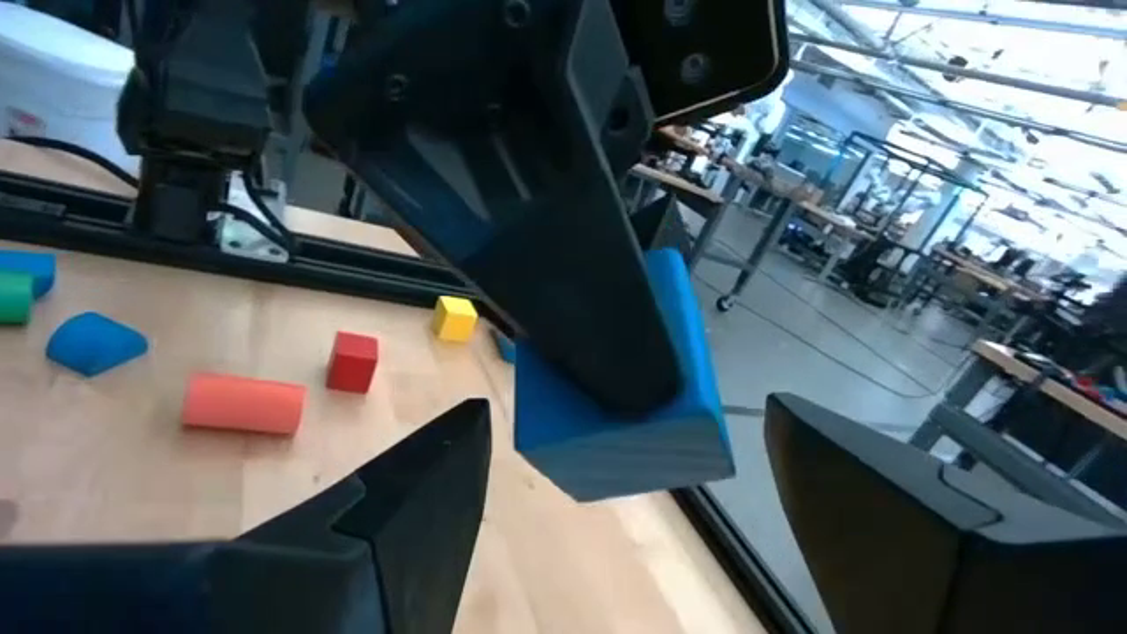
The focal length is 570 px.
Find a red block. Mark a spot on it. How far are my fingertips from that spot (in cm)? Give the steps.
Where the fingertips would meet: pixel (623, 416), depth ≈ 10.9 cm
Red block: pixel (354, 360), depth ≈ 39.2 cm
Forward = object depth - fingertip depth = 39.2 - 10.9 = 28.3 cm
Right of the fingertips ≈ -15.7 cm
Down from the fingertips ≈ 1.0 cm
Total distance = sqrt(forward^2 + right^2 + down^2) = sqrt(28.3^2 + (-15.7)^2 + 1.0^2) = 32.4 cm
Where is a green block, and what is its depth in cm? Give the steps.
Position in the image: (18, 282)
Opposite edges: (16, 273), (16, 323)
Size in pixels = 323 - 273 = 50 px
Actual size ≈ 2.8 cm
Depth = focal length * actual size / size in pixels = 570 * 2.8 / 50 = 31.9 cm
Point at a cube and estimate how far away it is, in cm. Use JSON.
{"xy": [455, 316], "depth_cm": 50.5}
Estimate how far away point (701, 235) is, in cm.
360.6
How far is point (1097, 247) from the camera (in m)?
4.016
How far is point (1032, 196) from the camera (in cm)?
432.4
